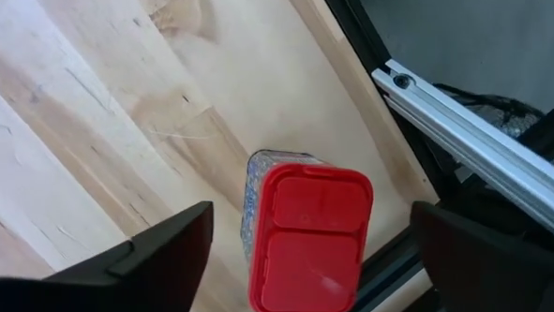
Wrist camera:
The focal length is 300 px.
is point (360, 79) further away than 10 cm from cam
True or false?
true
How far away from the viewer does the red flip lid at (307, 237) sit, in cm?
approximately 12.3 cm
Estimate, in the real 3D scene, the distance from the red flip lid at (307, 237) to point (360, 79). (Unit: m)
approximately 0.124 m
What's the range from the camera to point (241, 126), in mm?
approximately 193 mm
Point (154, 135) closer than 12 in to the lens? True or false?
true
